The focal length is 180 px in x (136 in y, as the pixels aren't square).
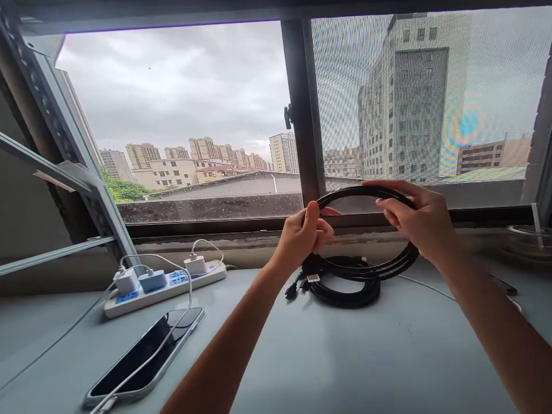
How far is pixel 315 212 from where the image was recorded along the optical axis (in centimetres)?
22.4

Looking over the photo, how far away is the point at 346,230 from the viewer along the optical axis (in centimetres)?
56.4

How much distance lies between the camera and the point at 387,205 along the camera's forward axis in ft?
0.542

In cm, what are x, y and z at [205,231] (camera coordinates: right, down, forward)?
(-35.8, 17.2, 107.4)

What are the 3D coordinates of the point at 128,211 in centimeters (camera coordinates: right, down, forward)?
(-47.8, 1.8, 74.0)

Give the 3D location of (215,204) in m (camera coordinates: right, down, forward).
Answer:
(-0.189, -0.013, 0.657)

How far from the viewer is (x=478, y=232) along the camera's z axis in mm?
408

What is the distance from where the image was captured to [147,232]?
1176mm

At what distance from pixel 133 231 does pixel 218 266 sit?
2.870ft

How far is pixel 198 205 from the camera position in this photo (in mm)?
673

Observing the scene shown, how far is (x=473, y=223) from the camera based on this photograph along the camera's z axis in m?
0.437

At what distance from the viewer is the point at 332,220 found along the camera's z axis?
0.587 meters

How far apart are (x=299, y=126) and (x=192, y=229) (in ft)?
2.898

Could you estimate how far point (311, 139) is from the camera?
489 millimetres
